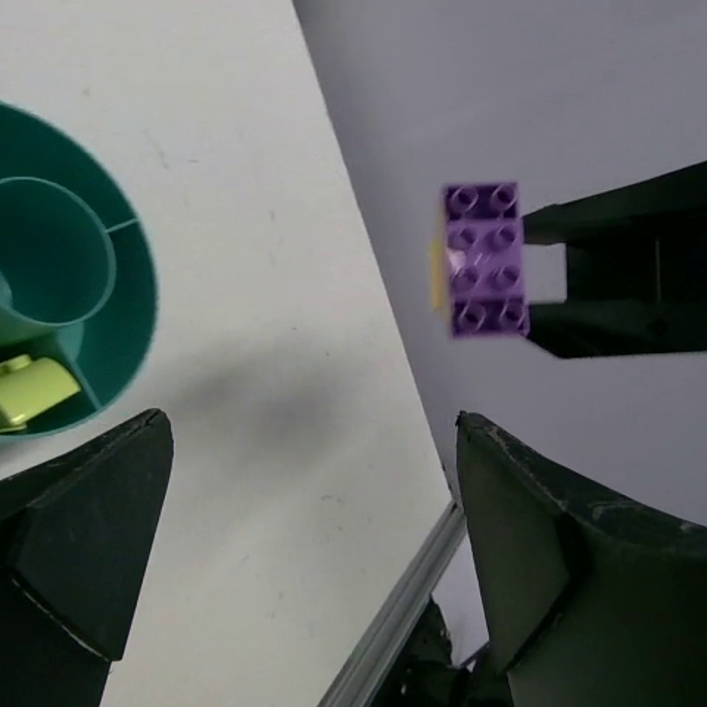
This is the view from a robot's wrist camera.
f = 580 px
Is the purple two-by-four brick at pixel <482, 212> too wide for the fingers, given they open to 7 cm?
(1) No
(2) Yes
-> 1
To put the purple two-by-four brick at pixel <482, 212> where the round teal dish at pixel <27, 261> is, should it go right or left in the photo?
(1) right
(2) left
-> 2
